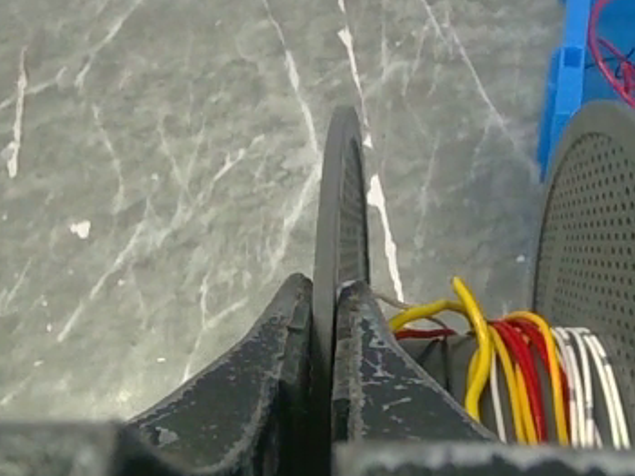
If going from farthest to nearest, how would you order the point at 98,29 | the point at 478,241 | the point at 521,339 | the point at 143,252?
the point at 98,29, the point at 143,252, the point at 478,241, the point at 521,339

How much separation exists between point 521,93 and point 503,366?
0.33m

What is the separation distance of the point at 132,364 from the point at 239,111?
0.17 metres

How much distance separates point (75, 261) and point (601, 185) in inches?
14.30

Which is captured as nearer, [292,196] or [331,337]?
[331,337]

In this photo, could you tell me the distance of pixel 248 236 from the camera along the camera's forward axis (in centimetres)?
46.1

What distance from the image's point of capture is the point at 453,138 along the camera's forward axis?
1.535ft

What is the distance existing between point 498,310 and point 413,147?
0.11m

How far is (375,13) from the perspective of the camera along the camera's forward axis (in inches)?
20.38

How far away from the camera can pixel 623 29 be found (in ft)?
1.56

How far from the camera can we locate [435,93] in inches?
19.03

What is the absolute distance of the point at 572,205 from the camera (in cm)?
19.2

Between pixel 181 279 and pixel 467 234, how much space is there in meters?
0.17

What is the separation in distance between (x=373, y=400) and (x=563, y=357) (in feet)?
0.32

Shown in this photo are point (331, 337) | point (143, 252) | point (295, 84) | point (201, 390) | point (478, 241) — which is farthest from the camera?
point (295, 84)

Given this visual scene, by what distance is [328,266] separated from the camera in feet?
0.45

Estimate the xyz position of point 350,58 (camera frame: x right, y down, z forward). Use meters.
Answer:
(0.022, -0.117, 0.505)

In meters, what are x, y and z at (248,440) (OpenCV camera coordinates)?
(-0.006, 0.019, 0.076)

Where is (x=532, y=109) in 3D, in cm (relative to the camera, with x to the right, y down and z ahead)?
(13.2, -7.9, 46.8)

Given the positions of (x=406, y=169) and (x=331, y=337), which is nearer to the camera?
(x=331, y=337)

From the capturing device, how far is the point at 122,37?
21.33 inches

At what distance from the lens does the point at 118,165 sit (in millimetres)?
496

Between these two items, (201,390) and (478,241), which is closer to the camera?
(201,390)
